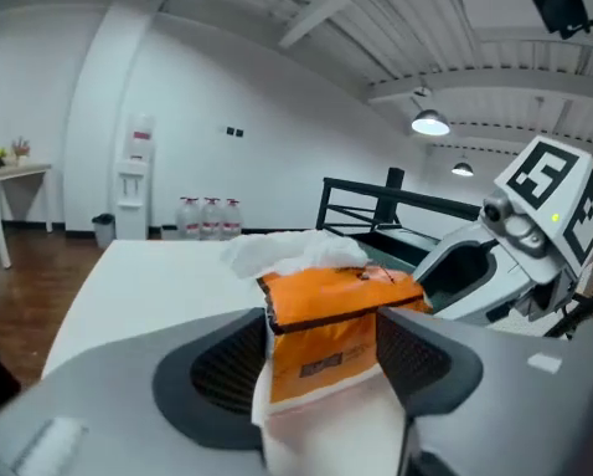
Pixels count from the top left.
Farther one, the surface at column 267, row 206 or the pack near column 325, row 318?
Answer: surface at column 267, row 206
What depth would a depth sensor at the camera report for the surface at column 411, row 239? In metres, please.
Answer: 0.39
How far from the camera would you say the surface at column 262, row 214 is? In metres, please.
Answer: 2.64
Which sits in front relative to the camera, the surface at column 362, row 148 or the surface at column 310, row 93?
Answer: surface at column 310, row 93
So how far away from us is the surface at column 191, row 160 in this picture? In metres, please.
Answer: 1.98
How far is the surface at column 287, row 177 from where the picture was taken? In metres, please.
Answer: 2.64
Next, the distance between the surface at column 362, row 148 and the pack near column 325, row 318. In metres, please.
Answer: 3.67
What's the as-the-crow-flies distance from the surface at column 191, row 160 to the surface at column 267, row 206? In metres, please.
Answer: 1.15
